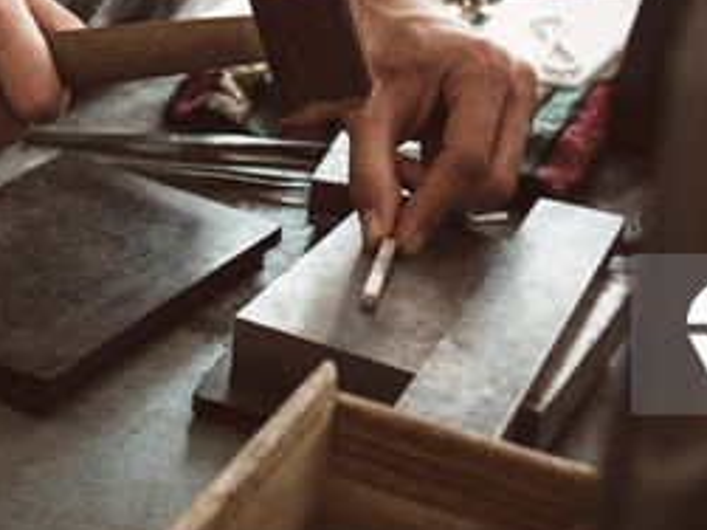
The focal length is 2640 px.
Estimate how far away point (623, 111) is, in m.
1.541
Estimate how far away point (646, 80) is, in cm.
152.1
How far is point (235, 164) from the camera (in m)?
1.457
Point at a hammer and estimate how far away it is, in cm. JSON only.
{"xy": [268, 35], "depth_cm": 120.5}
